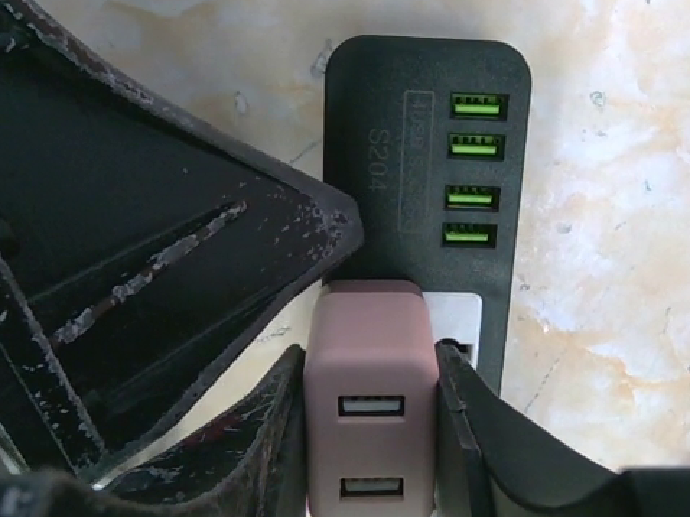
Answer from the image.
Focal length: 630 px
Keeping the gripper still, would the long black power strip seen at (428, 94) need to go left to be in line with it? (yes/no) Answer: Yes.
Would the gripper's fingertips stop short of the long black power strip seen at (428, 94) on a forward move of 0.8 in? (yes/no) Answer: Yes.
